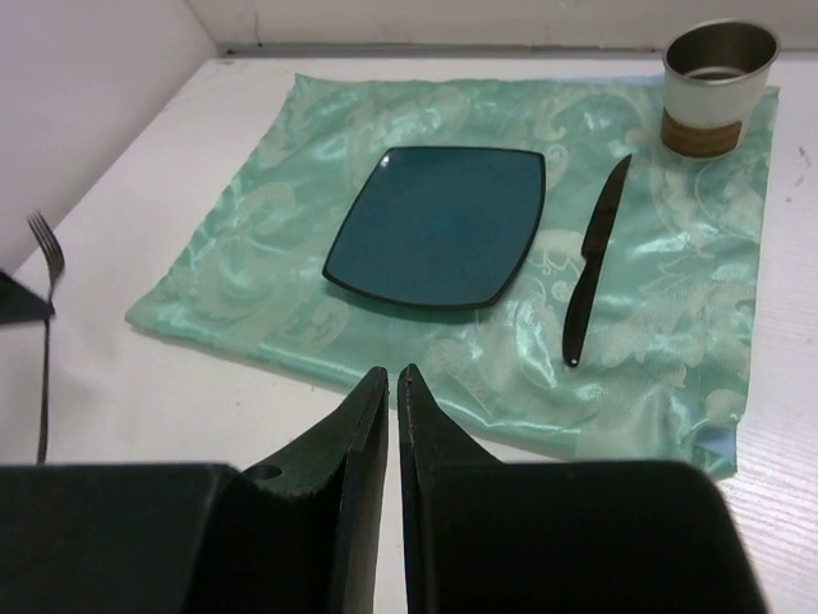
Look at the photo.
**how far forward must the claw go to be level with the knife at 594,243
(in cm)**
Along the gripper's pointing direction, the knife at 594,243 lies ahead of the fingertips by 22.6cm.

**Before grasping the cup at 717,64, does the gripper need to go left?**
No

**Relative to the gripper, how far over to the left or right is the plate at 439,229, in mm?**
The lateral shift required before the jaws line up with the plate at 439,229 is 31mm right.

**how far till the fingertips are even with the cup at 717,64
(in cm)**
Moving straight along its axis, the tool tip reaches the level of the cup at 717,64 after 33.6cm.

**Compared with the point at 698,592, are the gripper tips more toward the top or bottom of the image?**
The gripper tips are nearer the top of the image than the point at 698,592.

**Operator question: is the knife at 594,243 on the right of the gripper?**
Yes

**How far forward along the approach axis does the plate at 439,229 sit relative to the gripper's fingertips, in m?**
Along where the gripper points, the separation between its tips and the plate at 439,229 is 0.266m.

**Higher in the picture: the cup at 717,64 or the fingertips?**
In the picture, the cup at 717,64 appears higher than the fingertips.

